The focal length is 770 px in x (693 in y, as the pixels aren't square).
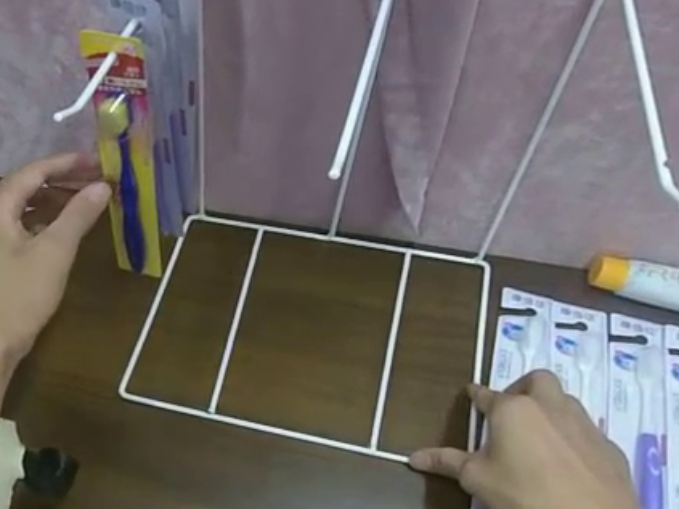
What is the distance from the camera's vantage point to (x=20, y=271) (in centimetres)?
40.5

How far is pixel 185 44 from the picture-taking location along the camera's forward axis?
18.43 inches

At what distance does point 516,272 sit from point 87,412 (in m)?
0.373

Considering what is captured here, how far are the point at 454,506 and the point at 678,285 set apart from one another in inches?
10.57

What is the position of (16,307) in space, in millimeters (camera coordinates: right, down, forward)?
(-175, 31, 400)

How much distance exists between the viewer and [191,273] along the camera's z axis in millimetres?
657

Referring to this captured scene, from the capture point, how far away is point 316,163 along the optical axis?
639 millimetres

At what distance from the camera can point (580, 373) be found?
2.096 ft

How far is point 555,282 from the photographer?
700mm

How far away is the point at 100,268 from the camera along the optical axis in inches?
25.61

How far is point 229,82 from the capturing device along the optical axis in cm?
58.5

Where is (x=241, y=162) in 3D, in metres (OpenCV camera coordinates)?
(-0.081, -0.085, 0.652)

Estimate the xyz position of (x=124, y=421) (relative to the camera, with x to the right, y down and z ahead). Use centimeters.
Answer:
(-15.7, 13.9, 55.8)

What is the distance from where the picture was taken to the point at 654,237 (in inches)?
26.42
